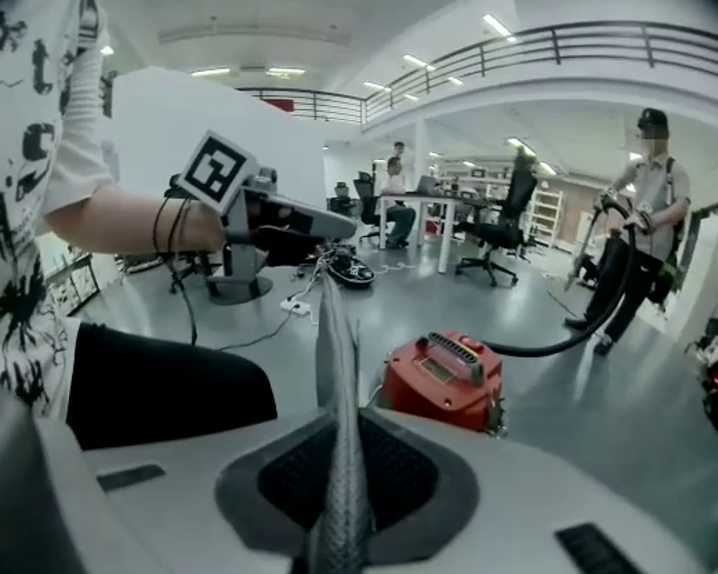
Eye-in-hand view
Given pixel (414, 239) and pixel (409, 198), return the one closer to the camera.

Of pixel (414, 239) and pixel (409, 198), the one in front from the camera's view is pixel (409, 198).

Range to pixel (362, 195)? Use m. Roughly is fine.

In this image, the depth of pixel (362, 195) is roughly 3.3 m.

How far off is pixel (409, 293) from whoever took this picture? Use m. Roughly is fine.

The distance between the lens and pixel (409, 293) is 1.7 m.

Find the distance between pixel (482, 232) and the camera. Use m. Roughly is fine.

From the viewpoint of this photo, pixel (482, 232) is 1.8 m away.

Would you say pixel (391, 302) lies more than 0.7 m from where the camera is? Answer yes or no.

Yes

